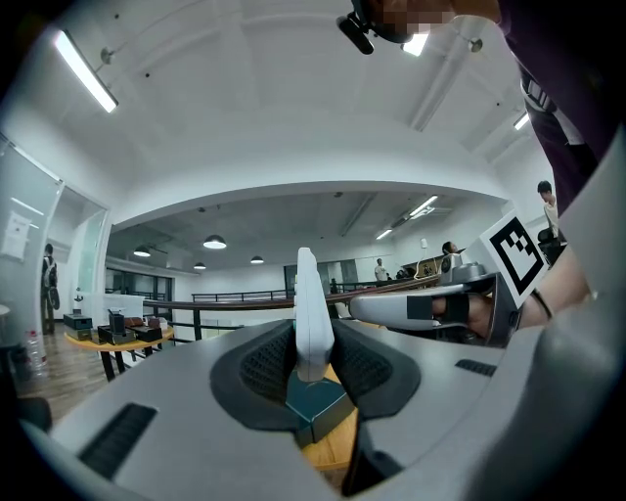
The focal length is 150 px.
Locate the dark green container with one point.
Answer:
(319, 406)

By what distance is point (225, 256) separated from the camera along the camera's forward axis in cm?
686.5

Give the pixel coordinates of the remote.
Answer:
(310,311)

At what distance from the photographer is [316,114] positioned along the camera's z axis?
193.9cm

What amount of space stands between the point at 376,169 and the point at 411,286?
4.975 feet

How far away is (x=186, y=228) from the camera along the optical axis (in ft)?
15.15

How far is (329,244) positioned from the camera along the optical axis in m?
7.45

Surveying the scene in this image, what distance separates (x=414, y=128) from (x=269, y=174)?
2944 millimetres

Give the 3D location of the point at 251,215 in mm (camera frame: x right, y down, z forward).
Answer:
(-2111, -1141, 4823)

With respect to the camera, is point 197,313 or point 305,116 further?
point 305,116

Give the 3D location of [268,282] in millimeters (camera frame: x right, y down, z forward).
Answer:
(-2203, 1655, 7034)

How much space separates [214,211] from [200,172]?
3023 millimetres

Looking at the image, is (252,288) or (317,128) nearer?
(317,128)

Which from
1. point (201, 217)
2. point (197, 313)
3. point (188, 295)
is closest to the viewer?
point (197, 313)

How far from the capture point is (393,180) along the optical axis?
5.640 feet

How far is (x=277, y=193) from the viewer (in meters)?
1.74

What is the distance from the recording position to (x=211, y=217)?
14.464ft

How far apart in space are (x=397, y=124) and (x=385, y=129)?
1.448ft

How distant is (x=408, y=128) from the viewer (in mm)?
2060
